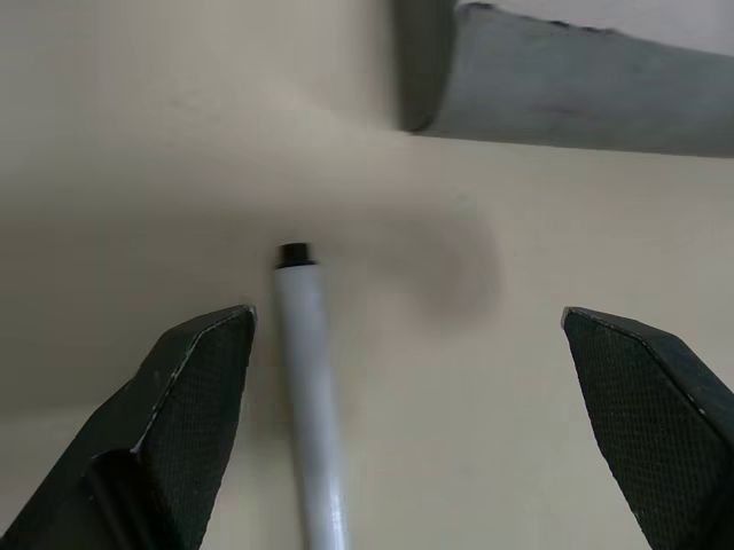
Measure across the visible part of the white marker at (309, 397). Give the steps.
Real span ≈ 1.0 cm
Opposite edges: (292, 399), (333, 395)
Span in the image = √((333 - 292)² + (399 - 395)²) = 41 px
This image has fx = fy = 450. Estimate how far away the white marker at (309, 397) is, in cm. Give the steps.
Depth = focal length · real span / span in the image = 450 · 1.0 / 41 = 11.0 cm
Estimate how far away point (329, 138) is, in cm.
12.7
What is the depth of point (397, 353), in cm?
12.7
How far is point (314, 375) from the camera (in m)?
0.113
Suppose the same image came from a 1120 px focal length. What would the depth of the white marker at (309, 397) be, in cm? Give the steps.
Depth = focal length · real span / span in the image = 1120 · 1.0 / 41 = 27.3 cm
